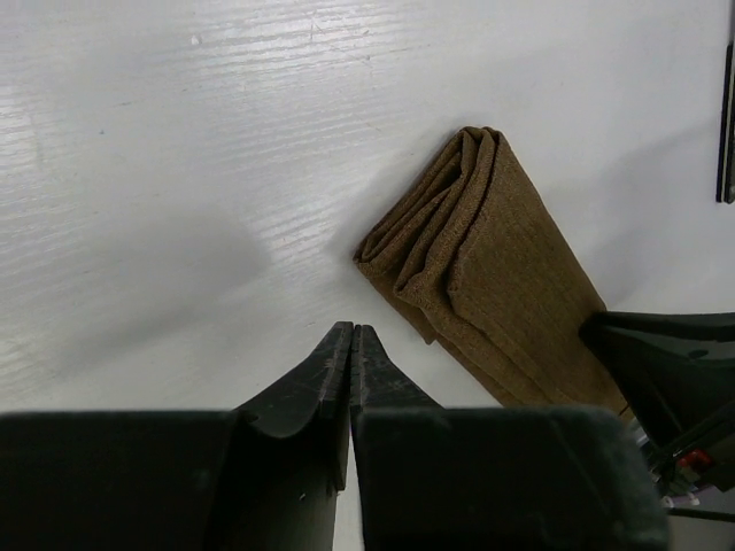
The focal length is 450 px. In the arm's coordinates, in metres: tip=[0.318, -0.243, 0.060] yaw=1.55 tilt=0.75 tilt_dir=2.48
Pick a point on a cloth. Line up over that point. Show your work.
Cloth: at (471, 257)
Spot straight below the gripper: (301, 290)
Offset right in the picture: about 0.074 m
Offset up in the picture: about 0.010 m
Picture right, in the arm's axes = (cos(yaw), sin(yaw)) = (cos(1.55), sin(1.55)) = (0.021, 1.000)
Picture up, in the arm's axes = (-sin(yaw), cos(yaw)) = (-1.000, 0.021)
Move = offset right * picture right + offset up * picture up = 0.074 * (0.021, 1.000) + 0.010 * (-1.000, 0.021) = (-0.008, 0.074) m
Goal = tip + move = (0.318, -0.243) + (-0.008, 0.074) = (0.310, -0.169) m
Distance to move = sqrt((-0.008)^2 + 0.074^2) = 0.074 m
Lined up already (within 0.02 m)? 0.074 >= 0.02, so no
